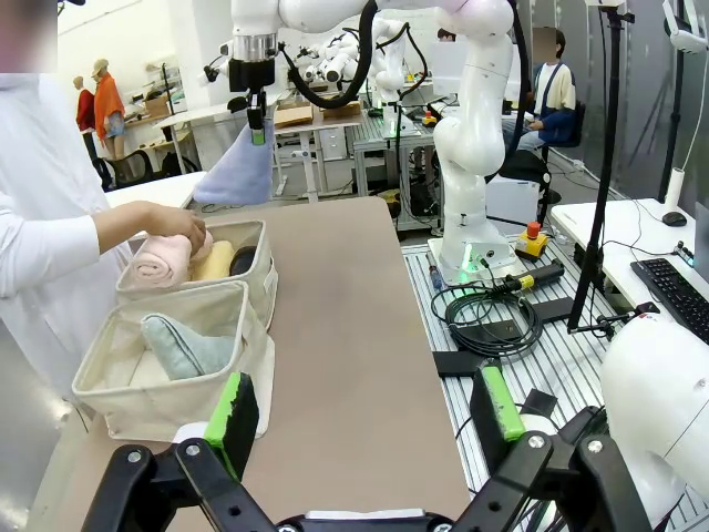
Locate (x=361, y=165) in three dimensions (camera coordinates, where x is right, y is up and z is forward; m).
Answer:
(0.052, 0.685, 2.560)

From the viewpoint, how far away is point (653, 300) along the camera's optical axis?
2.564ft

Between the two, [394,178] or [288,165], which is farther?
[288,165]

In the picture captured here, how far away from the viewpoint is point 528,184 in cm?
224.8

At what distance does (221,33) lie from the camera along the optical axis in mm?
3626

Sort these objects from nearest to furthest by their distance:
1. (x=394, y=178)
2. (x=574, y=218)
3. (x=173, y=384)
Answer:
(x=173, y=384) → (x=574, y=218) → (x=394, y=178)

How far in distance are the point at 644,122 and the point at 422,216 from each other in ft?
6.446

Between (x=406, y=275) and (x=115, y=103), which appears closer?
(x=406, y=275)

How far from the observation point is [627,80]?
2.417 m

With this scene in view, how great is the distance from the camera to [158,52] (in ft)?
12.418

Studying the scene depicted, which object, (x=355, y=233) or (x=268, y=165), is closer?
(x=268, y=165)

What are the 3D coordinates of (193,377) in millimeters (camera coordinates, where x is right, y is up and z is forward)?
(-215, -143, 496)

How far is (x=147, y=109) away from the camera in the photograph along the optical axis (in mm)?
3972

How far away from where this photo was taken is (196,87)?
12.124 ft

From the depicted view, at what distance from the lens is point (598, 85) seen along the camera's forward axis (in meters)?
2.944

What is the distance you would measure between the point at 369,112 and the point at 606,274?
2590 mm

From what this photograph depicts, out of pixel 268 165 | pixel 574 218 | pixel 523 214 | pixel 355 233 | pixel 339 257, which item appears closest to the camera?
pixel 268 165

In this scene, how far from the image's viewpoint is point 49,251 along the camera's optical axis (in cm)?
48.1

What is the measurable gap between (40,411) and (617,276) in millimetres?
2278

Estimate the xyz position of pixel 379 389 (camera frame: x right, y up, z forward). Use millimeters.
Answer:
(40, -184, 602)

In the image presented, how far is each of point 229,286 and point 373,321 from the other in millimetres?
267

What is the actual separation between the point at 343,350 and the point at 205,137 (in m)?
4.175

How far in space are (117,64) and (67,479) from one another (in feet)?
14.577
